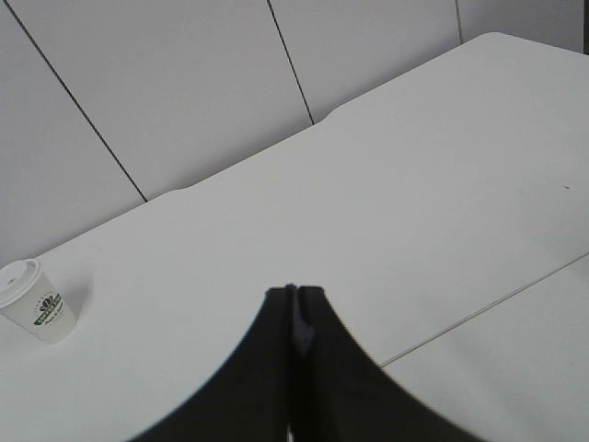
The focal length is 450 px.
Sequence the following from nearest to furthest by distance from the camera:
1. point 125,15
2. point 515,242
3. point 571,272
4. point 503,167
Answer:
point 571,272 → point 515,242 → point 503,167 → point 125,15

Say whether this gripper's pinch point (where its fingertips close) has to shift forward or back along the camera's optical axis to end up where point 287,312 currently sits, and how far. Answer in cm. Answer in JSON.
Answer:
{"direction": "back", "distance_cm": 2.0}

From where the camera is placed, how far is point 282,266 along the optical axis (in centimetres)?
66.8

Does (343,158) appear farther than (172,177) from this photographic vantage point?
No

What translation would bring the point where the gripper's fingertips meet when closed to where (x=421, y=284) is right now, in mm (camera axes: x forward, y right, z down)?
(433, 157, 71)

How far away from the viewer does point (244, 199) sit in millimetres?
849

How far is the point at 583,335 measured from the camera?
442 millimetres

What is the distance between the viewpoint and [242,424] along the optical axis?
62 mm

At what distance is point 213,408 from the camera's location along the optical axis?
0.07 m

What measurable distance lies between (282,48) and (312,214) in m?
0.38

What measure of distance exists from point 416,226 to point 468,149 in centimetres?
18.4

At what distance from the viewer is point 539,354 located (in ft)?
1.45

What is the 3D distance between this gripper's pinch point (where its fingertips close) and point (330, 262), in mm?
523

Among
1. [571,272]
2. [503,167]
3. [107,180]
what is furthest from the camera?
[107,180]

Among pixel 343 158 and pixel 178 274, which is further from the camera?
pixel 343 158

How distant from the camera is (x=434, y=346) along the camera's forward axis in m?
0.49

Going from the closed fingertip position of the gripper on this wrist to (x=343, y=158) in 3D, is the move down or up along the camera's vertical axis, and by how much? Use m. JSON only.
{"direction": "up", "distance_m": 0.109}

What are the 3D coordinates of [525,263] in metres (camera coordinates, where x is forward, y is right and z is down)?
(0.527, 0.267, 0.072)

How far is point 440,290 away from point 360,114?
19.62 inches

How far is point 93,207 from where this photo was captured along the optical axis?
96.0 cm

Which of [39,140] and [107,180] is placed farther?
[107,180]

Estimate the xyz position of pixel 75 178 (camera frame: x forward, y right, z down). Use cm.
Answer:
(91.6, -43.6, -4.5)

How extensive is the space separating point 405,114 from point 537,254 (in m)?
0.42

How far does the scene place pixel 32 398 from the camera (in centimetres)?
64.0

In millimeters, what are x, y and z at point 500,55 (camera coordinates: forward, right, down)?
(928, 420, -294)

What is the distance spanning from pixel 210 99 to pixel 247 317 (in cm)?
49.1

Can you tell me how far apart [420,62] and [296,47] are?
31.3 centimetres
